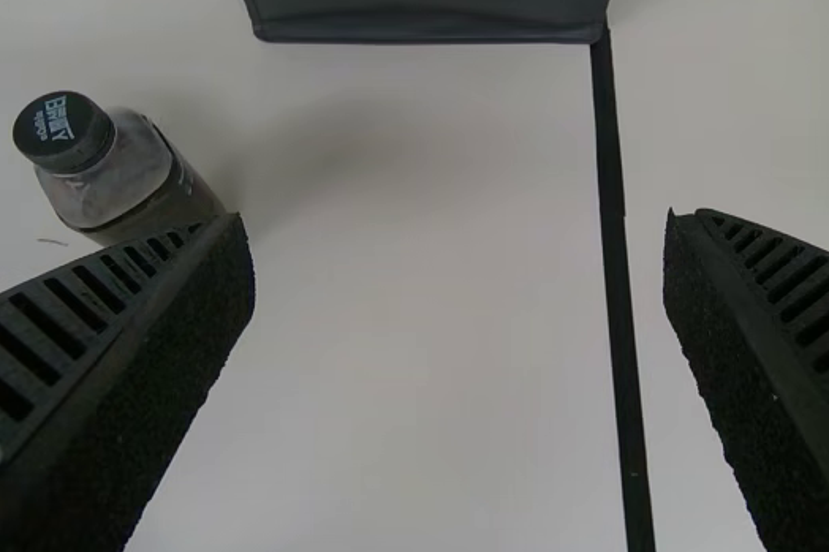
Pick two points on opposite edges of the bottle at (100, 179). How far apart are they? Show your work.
Physical size ≈ 6.7 cm
Opposite edges: (58, 216), (158, 129)
Apparent size = sqrt((158 - 58)^2 + (216 - 129)^2) = 133 px
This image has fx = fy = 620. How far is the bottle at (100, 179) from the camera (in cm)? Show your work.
Distance = focal length * physical size / apparent size = 620 * 6.7 / 133 = 31.2 cm
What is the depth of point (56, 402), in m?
0.068
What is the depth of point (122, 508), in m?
0.073
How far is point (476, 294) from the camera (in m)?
0.440
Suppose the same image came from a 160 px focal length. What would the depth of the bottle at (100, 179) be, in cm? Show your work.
Distance = focal length * physical size / apparent size = 160 * 6.7 / 133 = 8.1 cm
